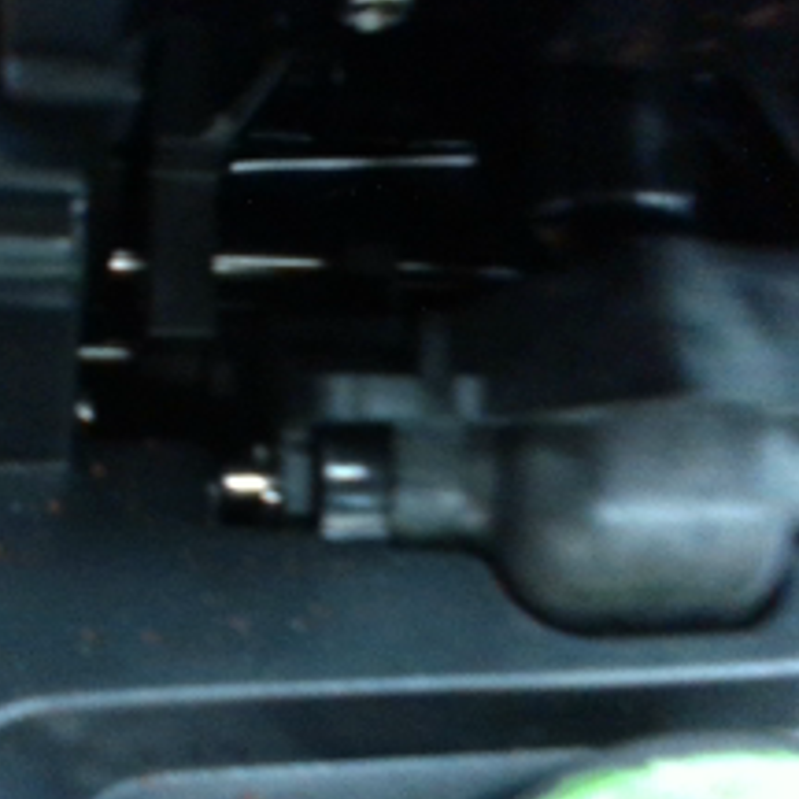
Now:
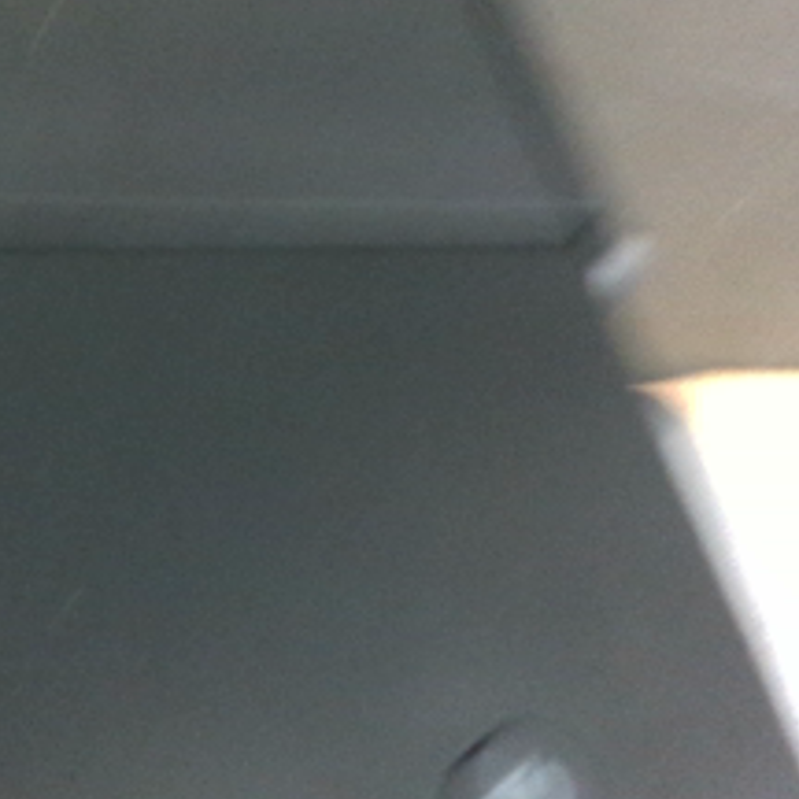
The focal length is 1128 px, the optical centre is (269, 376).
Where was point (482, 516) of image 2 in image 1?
out of view
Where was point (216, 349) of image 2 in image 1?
out of view
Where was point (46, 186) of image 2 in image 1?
out of view
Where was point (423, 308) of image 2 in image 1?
out of view
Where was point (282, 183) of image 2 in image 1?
out of view
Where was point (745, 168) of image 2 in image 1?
out of view
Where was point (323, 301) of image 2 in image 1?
out of view
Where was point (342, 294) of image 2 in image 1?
out of view
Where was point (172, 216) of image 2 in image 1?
out of view
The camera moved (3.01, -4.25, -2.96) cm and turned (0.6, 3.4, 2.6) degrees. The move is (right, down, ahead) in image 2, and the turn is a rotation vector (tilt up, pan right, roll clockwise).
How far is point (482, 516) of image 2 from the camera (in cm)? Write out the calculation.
Same point in image 1: out of view, so can't triangulate
Estimated depth ≈ 11.1 cm
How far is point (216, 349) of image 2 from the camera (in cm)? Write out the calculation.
Same point in image 1: out of view, so can't triangulate
Estimated depth ≈ 11.6 cm
